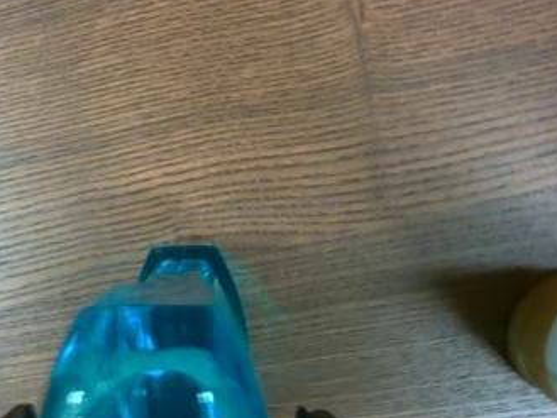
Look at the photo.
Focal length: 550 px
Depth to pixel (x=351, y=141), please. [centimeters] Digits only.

20.6

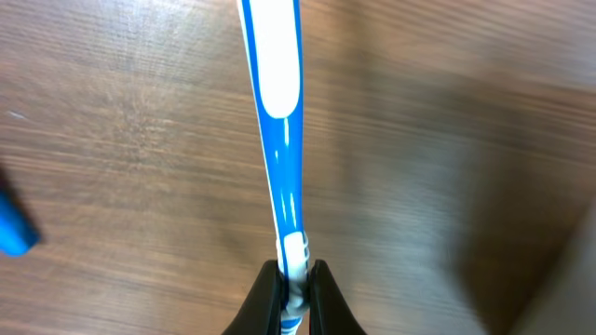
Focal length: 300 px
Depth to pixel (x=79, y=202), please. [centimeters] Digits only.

14.0

